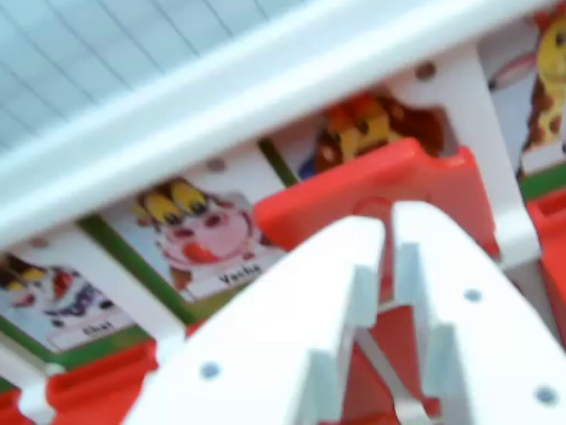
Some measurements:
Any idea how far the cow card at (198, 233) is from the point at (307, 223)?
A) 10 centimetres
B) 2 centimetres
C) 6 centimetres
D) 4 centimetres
B

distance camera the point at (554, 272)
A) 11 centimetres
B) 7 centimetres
B

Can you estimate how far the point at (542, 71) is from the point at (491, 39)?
1 centimetre

